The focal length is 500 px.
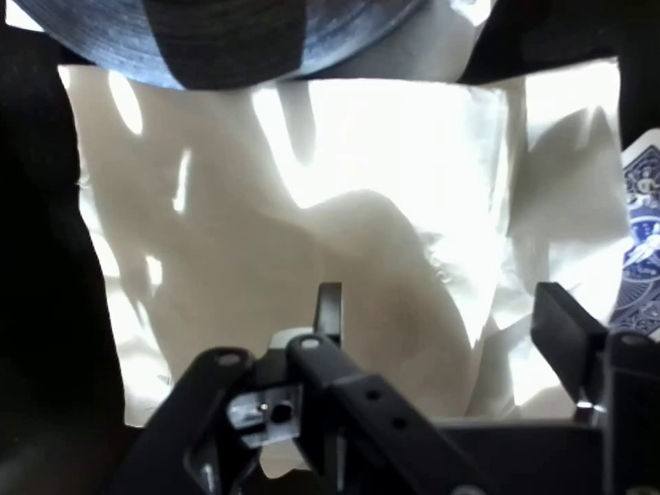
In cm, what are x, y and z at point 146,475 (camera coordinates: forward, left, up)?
(8.2, 2.9, -3.7)

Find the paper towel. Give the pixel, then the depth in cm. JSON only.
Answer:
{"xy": [313, 233], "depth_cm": 20.1}

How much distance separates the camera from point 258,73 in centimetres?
13.9

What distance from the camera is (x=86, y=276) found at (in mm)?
241

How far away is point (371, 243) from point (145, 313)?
0.11m

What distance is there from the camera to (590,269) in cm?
18.4

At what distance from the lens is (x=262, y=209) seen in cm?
20.2

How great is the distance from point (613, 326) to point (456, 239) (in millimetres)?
75

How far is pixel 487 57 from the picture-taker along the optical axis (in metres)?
0.17

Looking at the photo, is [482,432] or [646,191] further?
[646,191]

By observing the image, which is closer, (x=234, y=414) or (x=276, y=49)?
(x=234, y=414)

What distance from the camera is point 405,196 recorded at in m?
0.18

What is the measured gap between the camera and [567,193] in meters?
0.18

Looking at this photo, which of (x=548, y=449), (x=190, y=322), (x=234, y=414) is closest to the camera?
(x=548, y=449)

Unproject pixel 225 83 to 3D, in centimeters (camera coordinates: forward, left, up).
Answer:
(14.3, 2.9, 4.6)

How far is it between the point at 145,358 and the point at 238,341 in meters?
0.05

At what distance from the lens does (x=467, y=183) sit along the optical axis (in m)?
0.18

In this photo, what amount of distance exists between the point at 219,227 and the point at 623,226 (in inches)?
6.03
